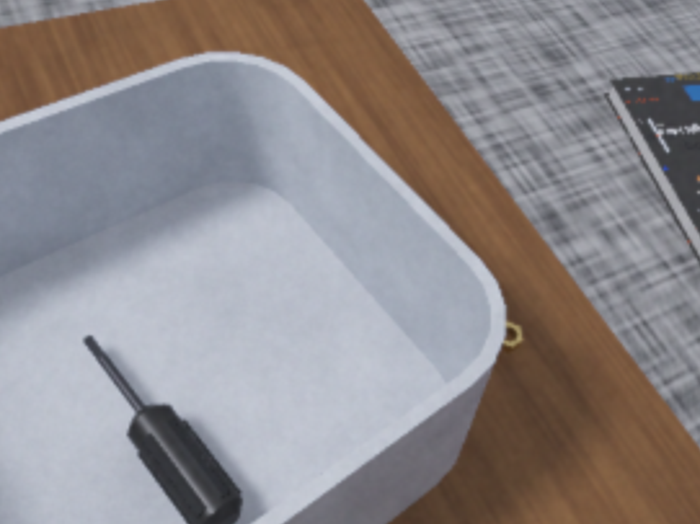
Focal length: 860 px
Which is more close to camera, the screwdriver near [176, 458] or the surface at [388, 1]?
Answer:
The screwdriver near [176, 458].
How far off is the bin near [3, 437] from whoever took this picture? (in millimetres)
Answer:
Approx. 293 mm.
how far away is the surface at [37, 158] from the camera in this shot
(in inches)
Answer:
Approx. 11.7 in.
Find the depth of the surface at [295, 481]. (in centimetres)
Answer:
Approx. 28.8 cm.
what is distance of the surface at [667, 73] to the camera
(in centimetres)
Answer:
Approx. 43.3 cm.
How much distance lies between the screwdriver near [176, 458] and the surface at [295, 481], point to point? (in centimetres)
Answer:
Approx. 3.8 cm.
